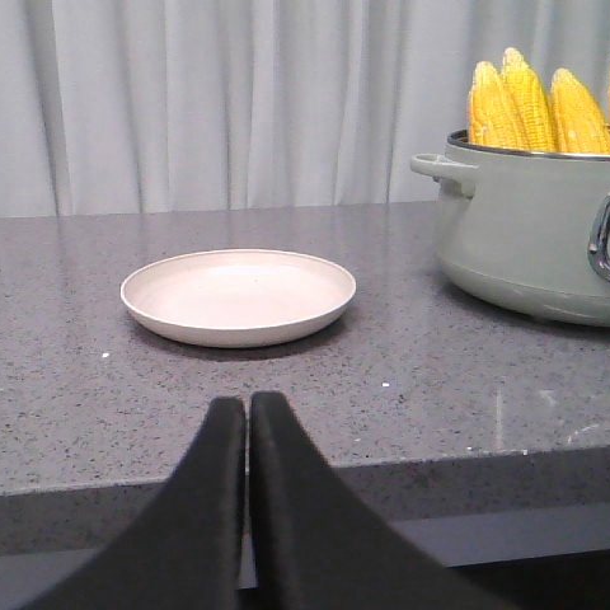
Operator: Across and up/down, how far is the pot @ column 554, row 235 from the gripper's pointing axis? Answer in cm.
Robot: 22.8 centimeters right, then 6.7 centimeters down
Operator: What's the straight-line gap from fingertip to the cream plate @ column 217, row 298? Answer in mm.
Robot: About 442 millimeters
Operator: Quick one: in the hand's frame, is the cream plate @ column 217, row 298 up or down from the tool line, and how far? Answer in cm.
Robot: 15.1 centimeters down
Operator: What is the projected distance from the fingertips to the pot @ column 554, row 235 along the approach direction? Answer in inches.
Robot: About 13.1 inches
